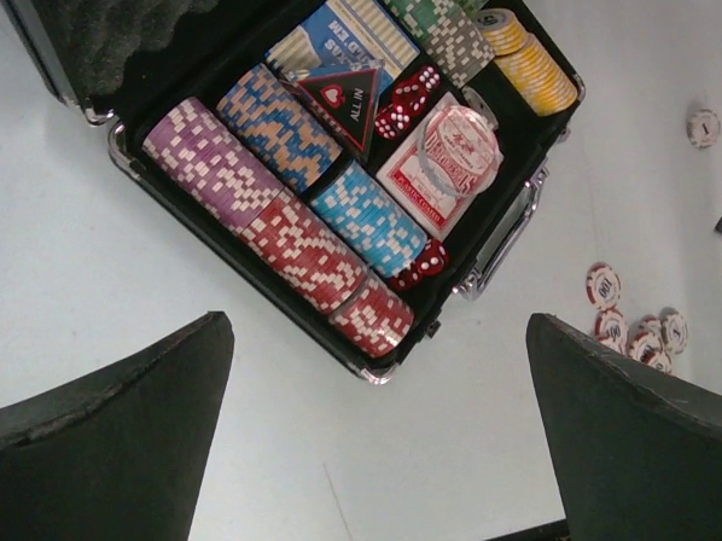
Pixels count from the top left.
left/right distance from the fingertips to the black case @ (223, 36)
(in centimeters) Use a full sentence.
In the left-right direction, the black case @ (223, 36) is displaced from the claw by 8.3 centimeters left.
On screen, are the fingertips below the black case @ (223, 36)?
Yes.
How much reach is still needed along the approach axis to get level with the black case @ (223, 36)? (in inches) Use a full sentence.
Along where the gripper points, the separation between its tips and the black case @ (223, 36) is 7.6 inches.
